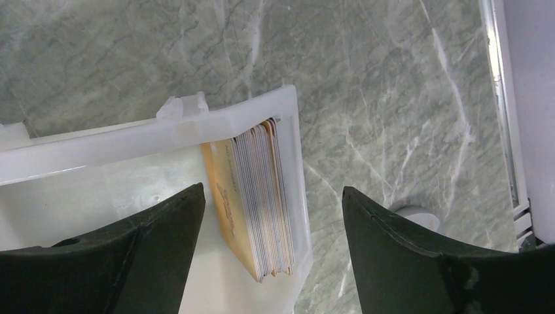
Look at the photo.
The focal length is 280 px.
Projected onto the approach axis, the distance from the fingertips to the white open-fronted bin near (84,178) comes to 15 millimetres.
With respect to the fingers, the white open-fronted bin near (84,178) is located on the left.
